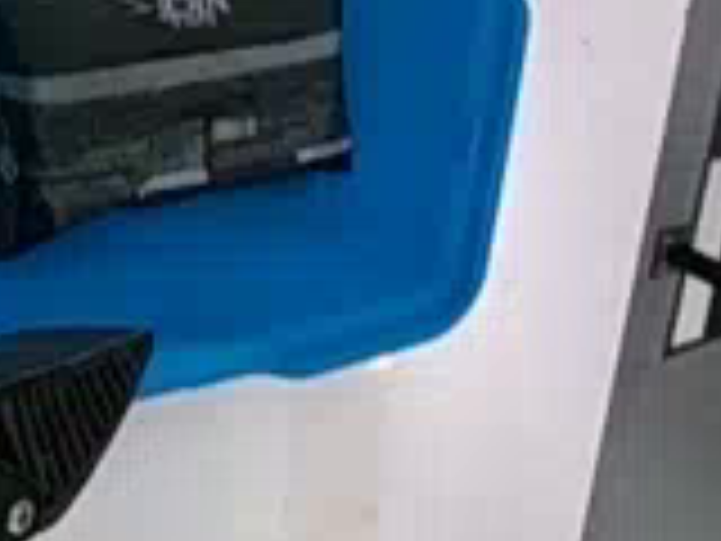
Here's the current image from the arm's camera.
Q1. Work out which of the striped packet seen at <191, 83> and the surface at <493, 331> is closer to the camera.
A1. the striped packet seen at <191, 83>

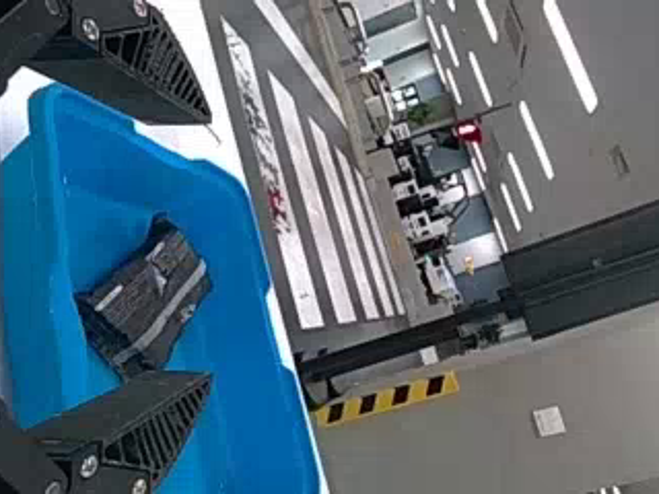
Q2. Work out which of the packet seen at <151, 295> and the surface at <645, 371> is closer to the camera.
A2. the packet seen at <151, 295>

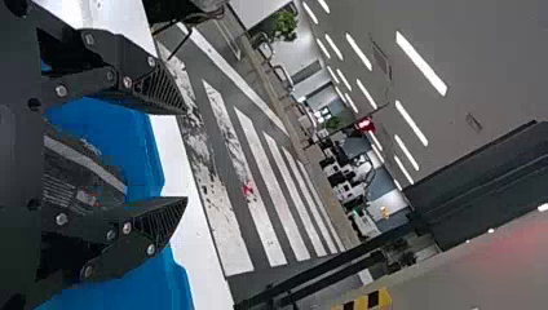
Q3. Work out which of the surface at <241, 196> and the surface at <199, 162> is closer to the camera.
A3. the surface at <199, 162>

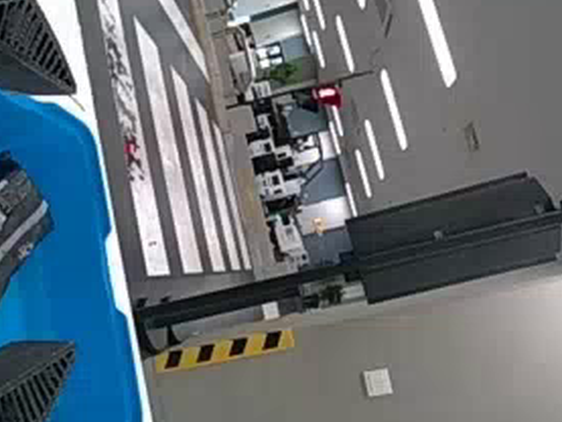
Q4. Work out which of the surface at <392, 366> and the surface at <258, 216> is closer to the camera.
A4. the surface at <392, 366>

